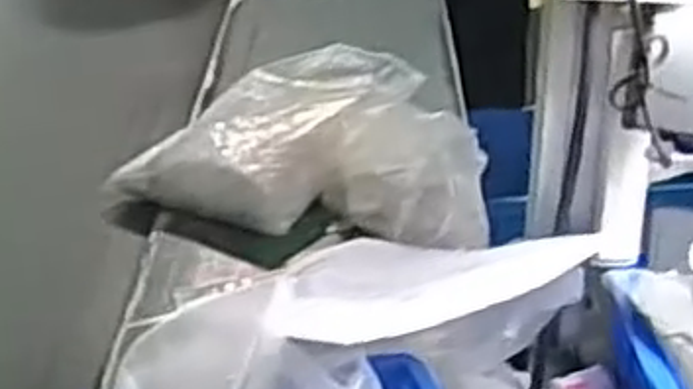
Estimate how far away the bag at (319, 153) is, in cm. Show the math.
Edges: (105, 190), (487, 214)
Actual size ~ 35.9 cm
Size in the image = sqrt((487 - 105)**2 + (214 - 190)**2) = 383 px
Focal length ~ 1200 px
Distance from the camera = focal length * actual size / size in the image = 1200 * 35.9 / 383 = 112.5 cm
